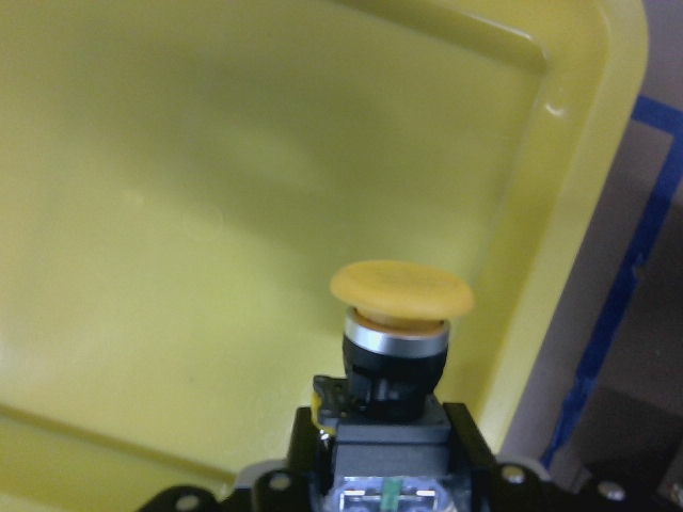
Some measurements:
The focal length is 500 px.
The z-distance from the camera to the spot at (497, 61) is 197 mm.
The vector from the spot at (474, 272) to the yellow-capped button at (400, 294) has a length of 82 mm.
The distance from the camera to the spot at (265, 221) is 205 mm.
